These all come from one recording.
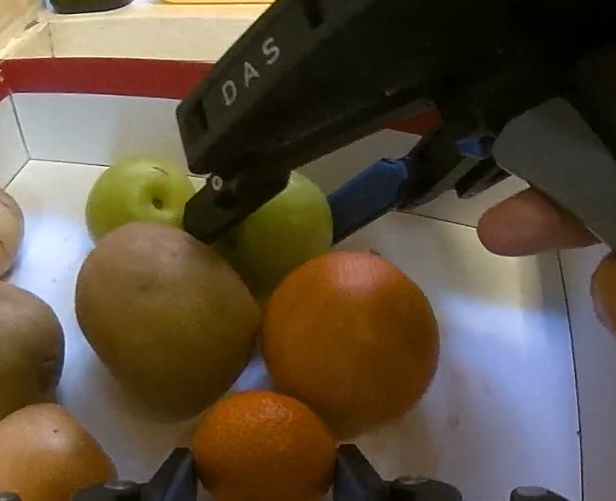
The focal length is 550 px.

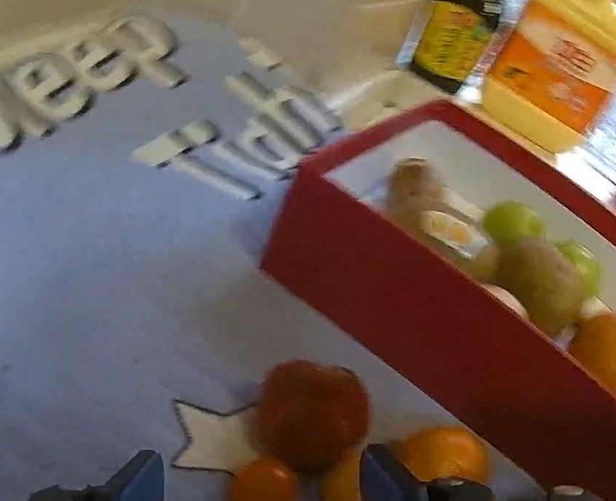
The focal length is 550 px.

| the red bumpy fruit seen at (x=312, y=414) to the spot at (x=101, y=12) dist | 373 millimetres |
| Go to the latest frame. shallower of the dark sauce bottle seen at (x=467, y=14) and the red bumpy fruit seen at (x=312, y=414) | the red bumpy fruit |
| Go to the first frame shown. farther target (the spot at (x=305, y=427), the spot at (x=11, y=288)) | the spot at (x=11, y=288) |
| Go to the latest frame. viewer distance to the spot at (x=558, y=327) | 297 millimetres |
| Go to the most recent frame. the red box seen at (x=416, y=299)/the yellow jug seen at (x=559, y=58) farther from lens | the yellow jug |
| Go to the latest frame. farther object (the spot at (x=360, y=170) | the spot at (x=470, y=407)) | the spot at (x=360, y=170) |
